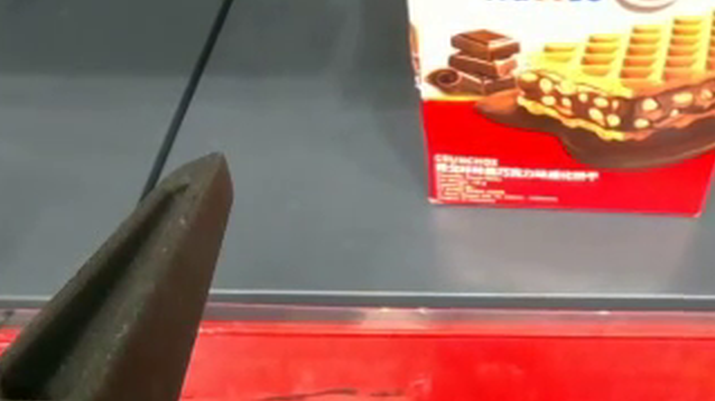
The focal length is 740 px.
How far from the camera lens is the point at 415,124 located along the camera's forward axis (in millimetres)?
292

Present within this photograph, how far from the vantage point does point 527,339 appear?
0.223 meters

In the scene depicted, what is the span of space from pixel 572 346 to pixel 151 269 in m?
0.160

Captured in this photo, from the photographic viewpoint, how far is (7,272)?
26.9 centimetres

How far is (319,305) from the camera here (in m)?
0.242

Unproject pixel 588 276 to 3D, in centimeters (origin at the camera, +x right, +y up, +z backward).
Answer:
(7.6, -2.5, -23.2)

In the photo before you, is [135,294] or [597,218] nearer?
[135,294]

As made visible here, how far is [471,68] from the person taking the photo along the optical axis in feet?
0.701

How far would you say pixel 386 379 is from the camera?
9.22 inches

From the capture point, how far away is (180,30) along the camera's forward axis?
354mm

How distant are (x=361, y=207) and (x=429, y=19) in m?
0.084

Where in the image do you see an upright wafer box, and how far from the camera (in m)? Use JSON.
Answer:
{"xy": [610, 3], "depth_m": 0.190}

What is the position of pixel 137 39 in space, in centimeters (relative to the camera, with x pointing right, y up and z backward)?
(-9.9, 7.4, -35.3)

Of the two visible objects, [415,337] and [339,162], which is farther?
[339,162]

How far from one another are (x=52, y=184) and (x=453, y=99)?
16.2 centimetres

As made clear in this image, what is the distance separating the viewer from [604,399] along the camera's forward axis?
0.223 metres

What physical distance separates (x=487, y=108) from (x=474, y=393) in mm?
90

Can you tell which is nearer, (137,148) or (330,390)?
(330,390)
